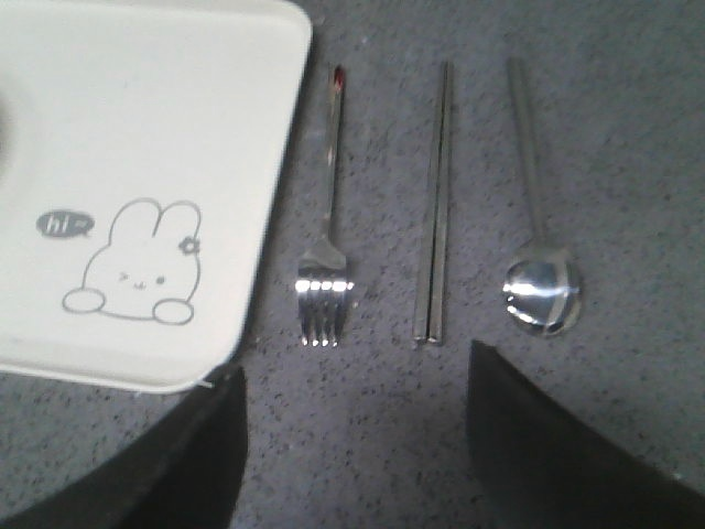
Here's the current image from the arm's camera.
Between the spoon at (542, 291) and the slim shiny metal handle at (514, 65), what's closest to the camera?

The spoon

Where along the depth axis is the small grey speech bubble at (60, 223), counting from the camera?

29.7cm

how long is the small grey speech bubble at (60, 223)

3.1cm

